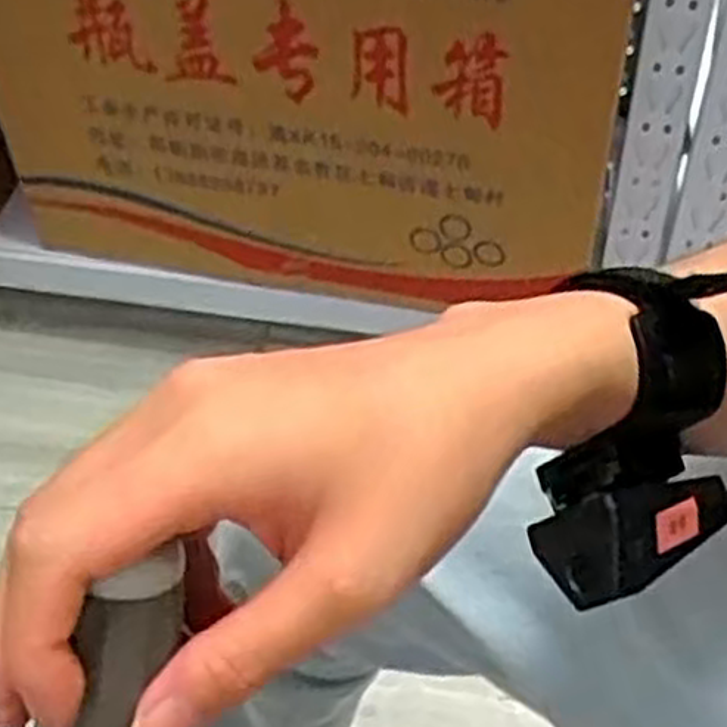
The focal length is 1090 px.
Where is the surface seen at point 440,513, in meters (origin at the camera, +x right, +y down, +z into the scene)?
(0.019, 0.036, 0.266)

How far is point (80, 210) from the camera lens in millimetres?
1204

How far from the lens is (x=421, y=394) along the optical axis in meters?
0.277

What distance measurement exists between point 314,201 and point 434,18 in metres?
0.265

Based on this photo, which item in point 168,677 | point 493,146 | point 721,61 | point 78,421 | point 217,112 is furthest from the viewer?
point 78,421

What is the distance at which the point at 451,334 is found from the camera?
298mm

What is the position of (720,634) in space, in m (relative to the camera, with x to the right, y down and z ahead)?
(0.149, 0.112, 0.453)

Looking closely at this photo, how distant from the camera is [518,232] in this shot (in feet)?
3.433

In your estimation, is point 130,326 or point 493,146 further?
point 130,326

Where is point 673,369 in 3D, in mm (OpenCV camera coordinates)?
(93, 2, 322)

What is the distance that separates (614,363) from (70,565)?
0.153 metres

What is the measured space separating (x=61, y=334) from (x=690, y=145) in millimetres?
810

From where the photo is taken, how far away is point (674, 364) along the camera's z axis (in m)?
0.322

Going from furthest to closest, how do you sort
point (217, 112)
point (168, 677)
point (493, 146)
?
1. point (217, 112)
2. point (493, 146)
3. point (168, 677)

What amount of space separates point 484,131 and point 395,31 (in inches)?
4.69

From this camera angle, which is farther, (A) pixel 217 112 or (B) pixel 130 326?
(B) pixel 130 326

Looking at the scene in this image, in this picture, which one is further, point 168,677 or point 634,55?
point 634,55

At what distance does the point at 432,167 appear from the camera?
1002 mm

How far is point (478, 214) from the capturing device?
103.0 cm

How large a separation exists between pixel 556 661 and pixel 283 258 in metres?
0.731

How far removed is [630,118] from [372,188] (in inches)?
10.35

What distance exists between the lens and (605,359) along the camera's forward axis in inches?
12.02

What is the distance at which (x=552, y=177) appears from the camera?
998 millimetres
